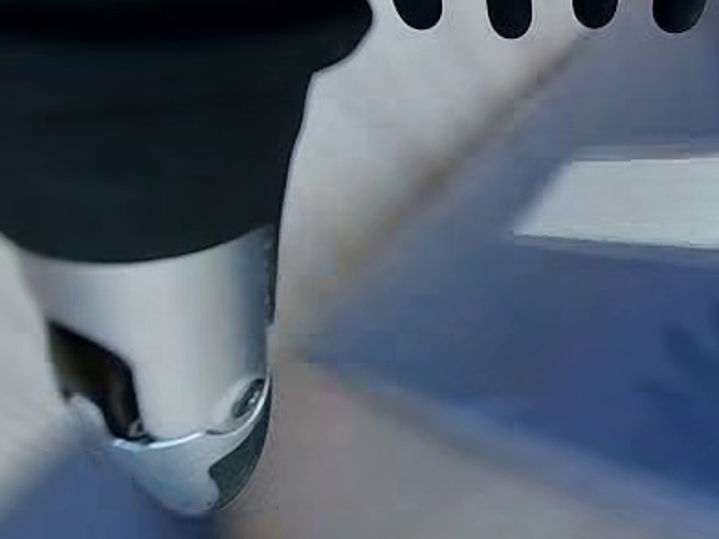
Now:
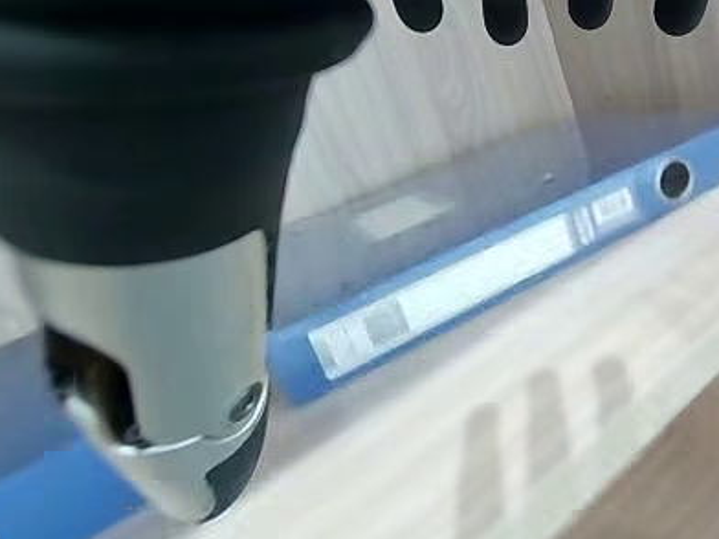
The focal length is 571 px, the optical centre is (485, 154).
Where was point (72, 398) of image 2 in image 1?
on the gripper
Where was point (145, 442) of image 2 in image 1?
on the gripper
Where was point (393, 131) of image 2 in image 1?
[452, 102]
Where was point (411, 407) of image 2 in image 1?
out of view
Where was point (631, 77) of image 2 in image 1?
out of view
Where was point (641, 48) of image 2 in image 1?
out of view
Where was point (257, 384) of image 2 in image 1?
on the gripper
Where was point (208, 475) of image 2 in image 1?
on the gripper
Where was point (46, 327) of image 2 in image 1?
on the gripper
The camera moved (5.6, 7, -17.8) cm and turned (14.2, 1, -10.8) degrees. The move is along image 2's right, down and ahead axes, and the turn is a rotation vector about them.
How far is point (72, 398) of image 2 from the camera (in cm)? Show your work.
In image 1: it moves with the camera, so can't triangulate
Depth by eye ~ 6.6 cm
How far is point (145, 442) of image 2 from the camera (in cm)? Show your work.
In image 1: it moves with the camera, so can't triangulate
Depth by eye ~ 6.9 cm
